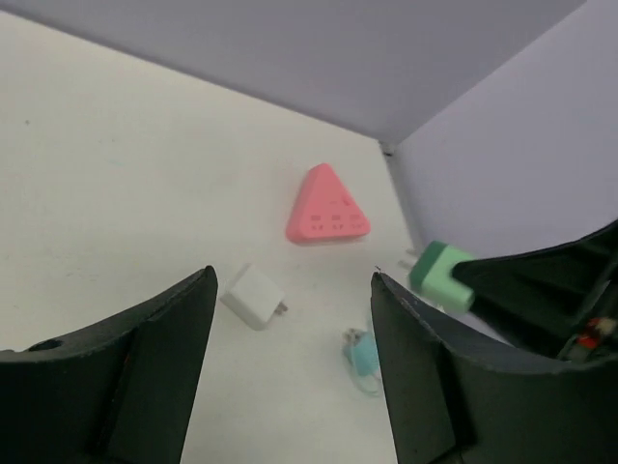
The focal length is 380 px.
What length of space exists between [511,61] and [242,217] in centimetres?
56.7

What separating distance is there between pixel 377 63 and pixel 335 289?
1.227 ft

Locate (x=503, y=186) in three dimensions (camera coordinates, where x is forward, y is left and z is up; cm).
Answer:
(67.9, -35.4, 8.7)

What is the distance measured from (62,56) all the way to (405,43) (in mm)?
476

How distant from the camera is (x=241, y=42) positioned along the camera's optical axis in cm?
52.6

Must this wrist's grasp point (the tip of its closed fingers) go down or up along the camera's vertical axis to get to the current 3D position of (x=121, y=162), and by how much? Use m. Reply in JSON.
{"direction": "up", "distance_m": 0.101}

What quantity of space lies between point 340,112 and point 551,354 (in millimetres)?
574

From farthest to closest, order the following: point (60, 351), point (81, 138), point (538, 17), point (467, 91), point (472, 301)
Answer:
1. point (467, 91)
2. point (538, 17)
3. point (81, 138)
4. point (472, 301)
5. point (60, 351)

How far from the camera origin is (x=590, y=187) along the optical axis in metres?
0.576

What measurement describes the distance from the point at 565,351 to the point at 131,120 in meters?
0.495

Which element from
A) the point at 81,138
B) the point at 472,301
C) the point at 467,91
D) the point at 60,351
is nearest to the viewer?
the point at 60,351

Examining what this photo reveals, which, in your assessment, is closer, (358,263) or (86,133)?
(86,133)

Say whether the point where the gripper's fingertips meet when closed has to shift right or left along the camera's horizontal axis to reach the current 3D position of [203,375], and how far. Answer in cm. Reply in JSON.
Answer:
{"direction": "left", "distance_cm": 10.2}

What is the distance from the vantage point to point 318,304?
527 millimetres

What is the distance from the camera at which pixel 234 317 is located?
1.443 feet

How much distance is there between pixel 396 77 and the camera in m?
0.659

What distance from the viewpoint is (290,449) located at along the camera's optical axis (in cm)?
41.4

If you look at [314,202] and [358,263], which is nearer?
[314,202]

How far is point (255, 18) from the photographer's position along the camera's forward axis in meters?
0.498

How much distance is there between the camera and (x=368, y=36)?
561 mm

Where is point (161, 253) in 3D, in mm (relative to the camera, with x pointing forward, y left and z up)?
(419, 162, -21)

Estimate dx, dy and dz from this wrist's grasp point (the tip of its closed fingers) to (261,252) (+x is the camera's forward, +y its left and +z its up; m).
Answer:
(0.354, 0.056, -0.007)

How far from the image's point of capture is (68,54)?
1.480 ft

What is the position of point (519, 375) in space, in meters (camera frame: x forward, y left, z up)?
(0.046, -0.026, -0.017)

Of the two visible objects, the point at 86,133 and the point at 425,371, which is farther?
the point at 86,133

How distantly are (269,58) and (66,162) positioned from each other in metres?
0.321

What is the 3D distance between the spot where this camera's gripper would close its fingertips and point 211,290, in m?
0.031
